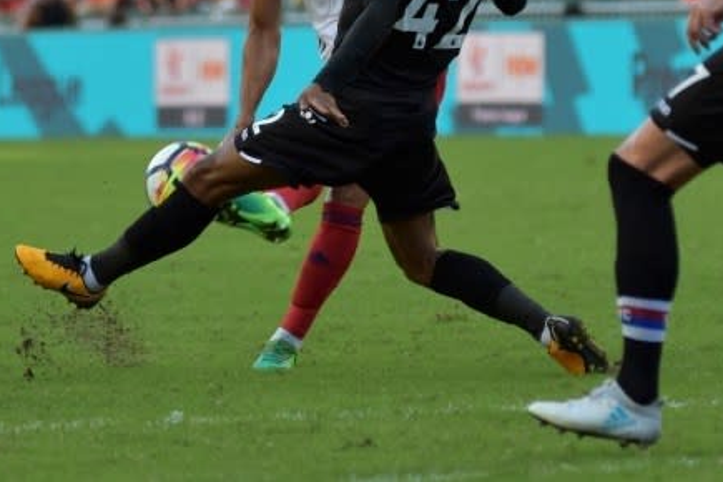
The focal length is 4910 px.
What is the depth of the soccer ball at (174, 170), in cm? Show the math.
Edge pixels: (207, 145), (150, 204)
Physical size ≈ 31.3 cm
Apparent size = √((207 - 150)² + (204 - 145)²) = 82 px
Depth = focal length × physical size / apparent size = 4910 × 31.3 / 82 = 1874.2 cm
